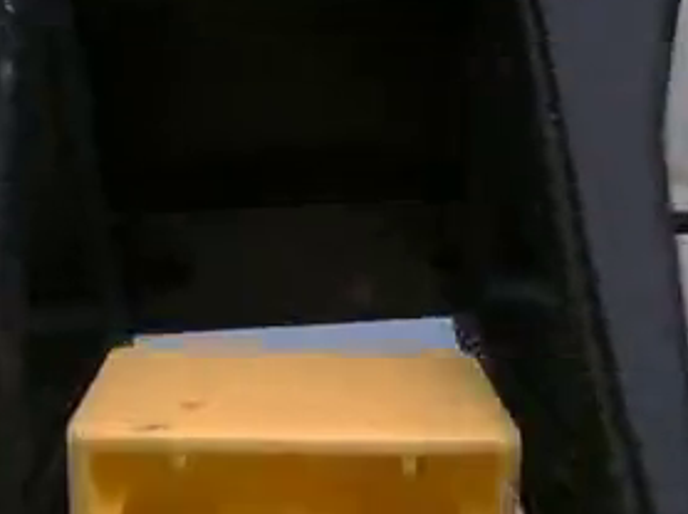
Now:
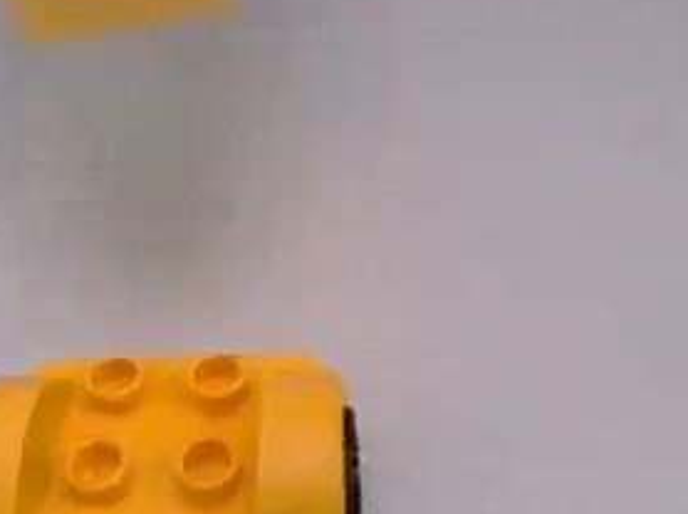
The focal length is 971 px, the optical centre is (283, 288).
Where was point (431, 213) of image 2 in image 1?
out of view
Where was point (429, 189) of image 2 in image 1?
out of view
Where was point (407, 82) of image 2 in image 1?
out of view
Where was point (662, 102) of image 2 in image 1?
out of view
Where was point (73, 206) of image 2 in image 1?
out of view
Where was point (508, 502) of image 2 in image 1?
out of view
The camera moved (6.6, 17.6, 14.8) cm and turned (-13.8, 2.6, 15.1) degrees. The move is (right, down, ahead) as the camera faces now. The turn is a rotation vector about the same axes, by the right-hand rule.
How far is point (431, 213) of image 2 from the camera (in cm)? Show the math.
In image 1: out of view, so can't triangulate
Estimated depth ~ 20.8 cm
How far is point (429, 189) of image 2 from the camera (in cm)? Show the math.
In image 1: out of view, so can't triangulate
Estimated depth ~ 21.4 cm
